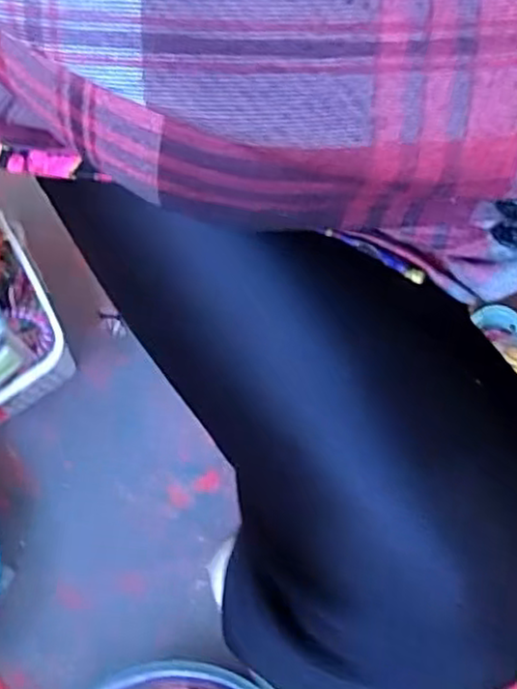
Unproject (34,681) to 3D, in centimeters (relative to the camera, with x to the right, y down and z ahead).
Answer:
(-20.4, 30.7, 64.5)

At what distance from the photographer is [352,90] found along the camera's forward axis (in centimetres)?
15.9

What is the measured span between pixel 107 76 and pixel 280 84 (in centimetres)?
3.8

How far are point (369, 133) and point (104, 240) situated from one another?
0.639 ft

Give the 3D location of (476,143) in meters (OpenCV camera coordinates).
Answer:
(0.053, -0.049, 0.171)

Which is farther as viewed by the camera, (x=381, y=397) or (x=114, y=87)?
(x=381, y=397)

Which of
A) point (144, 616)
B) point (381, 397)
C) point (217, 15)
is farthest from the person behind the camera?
point (144, 616)

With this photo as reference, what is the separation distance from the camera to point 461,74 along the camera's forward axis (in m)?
0.160

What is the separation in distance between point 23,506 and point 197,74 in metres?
0.622

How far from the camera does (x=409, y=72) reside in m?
0.159

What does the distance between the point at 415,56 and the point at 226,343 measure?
5.90 inches

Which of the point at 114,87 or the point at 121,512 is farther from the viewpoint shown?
the point at 121,512

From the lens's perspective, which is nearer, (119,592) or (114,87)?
(114,87)

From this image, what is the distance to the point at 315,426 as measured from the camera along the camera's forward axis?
0.256 metres

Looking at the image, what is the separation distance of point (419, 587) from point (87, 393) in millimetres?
546

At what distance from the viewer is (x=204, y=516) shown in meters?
0.676

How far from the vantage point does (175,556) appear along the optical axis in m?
0.673

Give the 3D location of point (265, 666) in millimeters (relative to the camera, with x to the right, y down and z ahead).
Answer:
(4, 179, 395)

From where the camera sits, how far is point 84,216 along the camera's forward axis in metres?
0.344

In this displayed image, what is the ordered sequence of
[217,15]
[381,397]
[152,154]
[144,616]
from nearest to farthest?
[217,15], [152,154], [381,397], [144,616]

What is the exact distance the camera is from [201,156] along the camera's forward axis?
0.177 meters

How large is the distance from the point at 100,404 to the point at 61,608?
7.75 inches

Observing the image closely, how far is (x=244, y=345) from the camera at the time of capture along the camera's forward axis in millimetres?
279
